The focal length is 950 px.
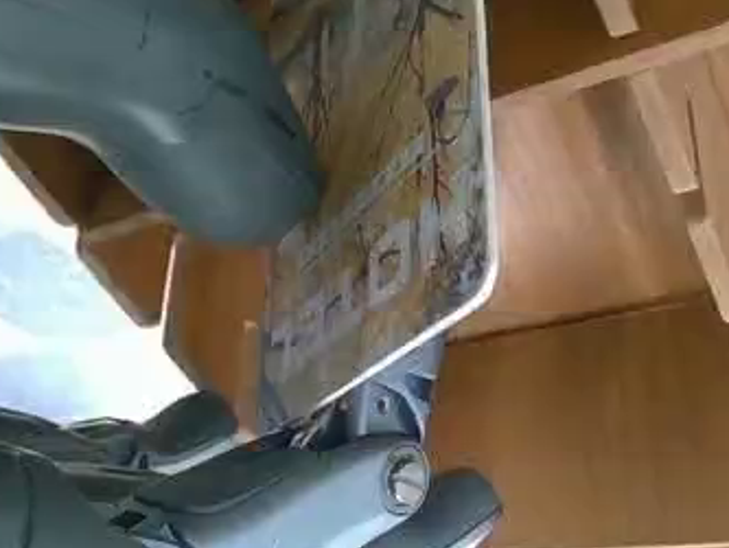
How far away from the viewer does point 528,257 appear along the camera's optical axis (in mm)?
221

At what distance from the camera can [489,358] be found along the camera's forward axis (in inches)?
9.44

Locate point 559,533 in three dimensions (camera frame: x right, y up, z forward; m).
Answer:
(0.043, -0.057, 0.211)

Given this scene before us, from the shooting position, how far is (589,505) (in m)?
0.211

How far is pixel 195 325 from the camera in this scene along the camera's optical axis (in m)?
0.184

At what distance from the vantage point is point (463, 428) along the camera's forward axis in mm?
234

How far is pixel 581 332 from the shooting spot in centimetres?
23.1

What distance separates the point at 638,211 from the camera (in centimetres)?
20.6

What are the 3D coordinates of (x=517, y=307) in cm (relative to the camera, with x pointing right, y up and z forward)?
(3.7, -0.8, 23.2)

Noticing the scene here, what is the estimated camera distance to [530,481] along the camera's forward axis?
0.219 m

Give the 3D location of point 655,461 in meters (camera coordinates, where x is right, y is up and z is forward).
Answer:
(0.063, -0.041, 0.208)

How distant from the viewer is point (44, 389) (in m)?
2.888
